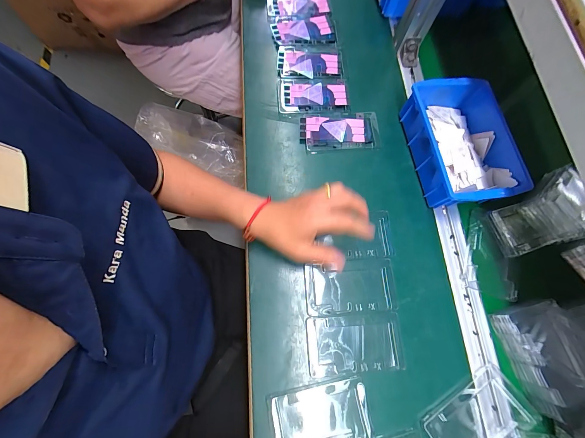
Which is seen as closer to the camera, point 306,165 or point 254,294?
point 254,294

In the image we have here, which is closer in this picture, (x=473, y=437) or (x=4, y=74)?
(x=4, y=74)

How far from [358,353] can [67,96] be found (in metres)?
0.415

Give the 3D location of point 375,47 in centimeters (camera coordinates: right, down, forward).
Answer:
(17.1, -35.5, 55.5)

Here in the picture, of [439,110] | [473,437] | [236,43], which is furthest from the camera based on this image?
[236,43]

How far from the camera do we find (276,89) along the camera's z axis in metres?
0.482

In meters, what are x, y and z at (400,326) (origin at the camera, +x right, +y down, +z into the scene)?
(0.150, 0.150, 0.373)

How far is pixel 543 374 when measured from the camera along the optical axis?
0.342m

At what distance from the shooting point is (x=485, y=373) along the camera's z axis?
1.175 ft

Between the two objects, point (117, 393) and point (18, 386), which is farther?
point (117, 393)

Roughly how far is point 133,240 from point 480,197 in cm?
42.9

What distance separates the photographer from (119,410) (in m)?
0.209

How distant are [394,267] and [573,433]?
0.278 metres

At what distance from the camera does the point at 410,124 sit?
1.437ft

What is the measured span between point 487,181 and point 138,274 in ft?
1.627

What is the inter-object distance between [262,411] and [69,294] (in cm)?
28.2

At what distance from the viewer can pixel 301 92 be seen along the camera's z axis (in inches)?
18.74

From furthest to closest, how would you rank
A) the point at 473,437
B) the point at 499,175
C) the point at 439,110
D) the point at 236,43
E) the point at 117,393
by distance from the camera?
the point at 236,43 → the point at 439,110 → the point at 499,175 → the point at 473,437 → the point at 117,393

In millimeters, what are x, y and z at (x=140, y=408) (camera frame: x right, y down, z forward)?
(-129, 161, 228)

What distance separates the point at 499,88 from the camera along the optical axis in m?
0.666

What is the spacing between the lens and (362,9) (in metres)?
0.558

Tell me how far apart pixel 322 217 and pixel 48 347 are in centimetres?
26.2

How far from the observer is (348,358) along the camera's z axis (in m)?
0.365
